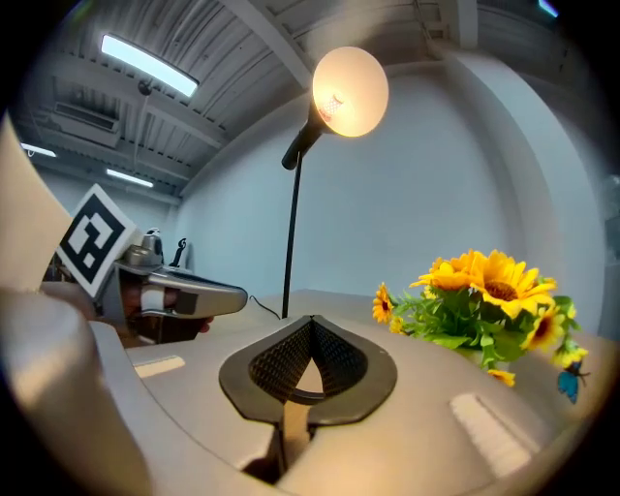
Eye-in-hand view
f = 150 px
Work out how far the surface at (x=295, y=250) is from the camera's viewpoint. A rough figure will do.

around 42 inches

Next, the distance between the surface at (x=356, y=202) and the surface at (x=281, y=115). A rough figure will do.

around 64 inches

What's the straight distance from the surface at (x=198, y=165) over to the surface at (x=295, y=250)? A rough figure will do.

around 154 inches

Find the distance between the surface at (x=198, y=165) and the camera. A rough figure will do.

around 115 inches

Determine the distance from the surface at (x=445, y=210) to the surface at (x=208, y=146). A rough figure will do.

around 155 inches

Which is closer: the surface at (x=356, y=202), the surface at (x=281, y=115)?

the surface at (x=356, y=202)

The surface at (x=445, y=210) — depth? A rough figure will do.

around 25 inches

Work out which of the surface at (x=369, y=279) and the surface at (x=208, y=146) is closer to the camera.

the surface at (x=369, y=279)

